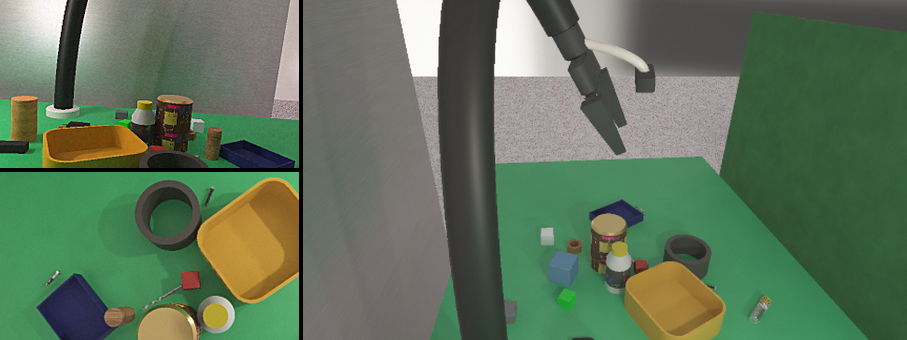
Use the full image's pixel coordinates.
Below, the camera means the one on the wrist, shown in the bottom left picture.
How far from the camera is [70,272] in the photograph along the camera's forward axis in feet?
1.507

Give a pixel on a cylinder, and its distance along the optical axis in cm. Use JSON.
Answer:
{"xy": [120, 316], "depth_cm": 36.1}

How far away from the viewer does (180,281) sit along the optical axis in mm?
406

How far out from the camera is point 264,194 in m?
0.391

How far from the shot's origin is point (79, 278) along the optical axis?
1.417 feet

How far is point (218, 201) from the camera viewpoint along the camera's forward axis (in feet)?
1.351

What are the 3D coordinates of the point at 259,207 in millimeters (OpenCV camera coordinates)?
(174, -76, 390)

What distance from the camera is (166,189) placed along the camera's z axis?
394 mm

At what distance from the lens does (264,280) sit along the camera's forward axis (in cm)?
36.9

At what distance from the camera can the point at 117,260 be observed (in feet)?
1.445

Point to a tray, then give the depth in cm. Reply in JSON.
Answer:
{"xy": [263, 240], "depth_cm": 38.0}

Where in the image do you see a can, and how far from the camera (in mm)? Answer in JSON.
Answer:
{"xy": [168, 334], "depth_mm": 289}

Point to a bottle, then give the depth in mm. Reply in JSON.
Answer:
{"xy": [215, 314], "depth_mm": 289}

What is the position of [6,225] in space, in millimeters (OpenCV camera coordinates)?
(-253, -52, 507)

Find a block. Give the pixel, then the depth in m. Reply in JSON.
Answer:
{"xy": [190, 280], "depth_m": 0.376}
